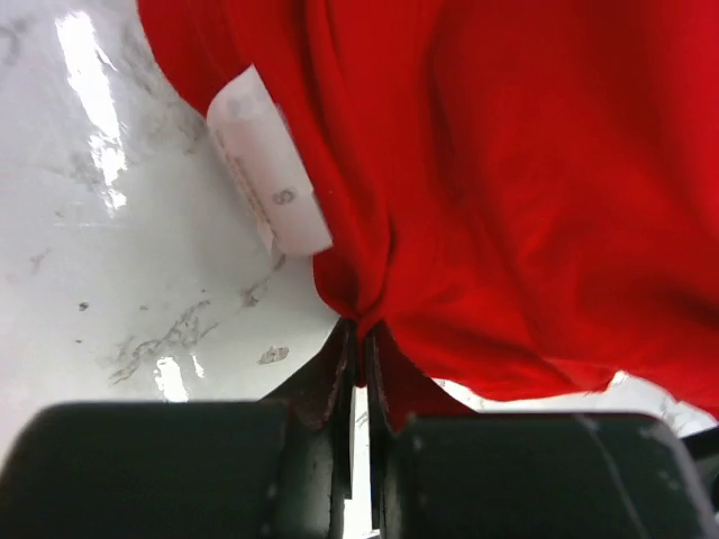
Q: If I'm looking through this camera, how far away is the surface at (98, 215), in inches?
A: The surface at (98, 215) sits about 4.4 in away.
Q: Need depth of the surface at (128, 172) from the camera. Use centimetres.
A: Around 11.0 cm.
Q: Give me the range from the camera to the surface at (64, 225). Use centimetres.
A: 11.1 cm from the camera.
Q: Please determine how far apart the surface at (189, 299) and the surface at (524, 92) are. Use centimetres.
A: ~11.0 cm
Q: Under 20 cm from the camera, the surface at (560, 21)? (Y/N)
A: Y
